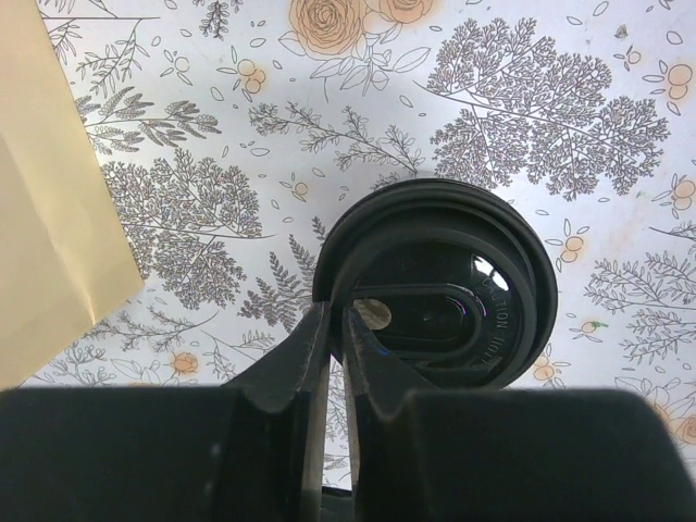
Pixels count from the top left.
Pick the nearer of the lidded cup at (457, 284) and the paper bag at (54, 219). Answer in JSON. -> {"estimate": "lidded cup"}
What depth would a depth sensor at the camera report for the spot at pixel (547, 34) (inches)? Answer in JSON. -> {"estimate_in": 8.3}
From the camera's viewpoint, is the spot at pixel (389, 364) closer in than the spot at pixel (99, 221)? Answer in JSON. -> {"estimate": true}
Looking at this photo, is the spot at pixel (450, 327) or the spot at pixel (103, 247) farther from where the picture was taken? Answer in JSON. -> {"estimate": "spot at pixel (103, 247)"}
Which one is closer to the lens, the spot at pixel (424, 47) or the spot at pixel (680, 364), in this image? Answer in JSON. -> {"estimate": "spot at pixel (424, 47)"}
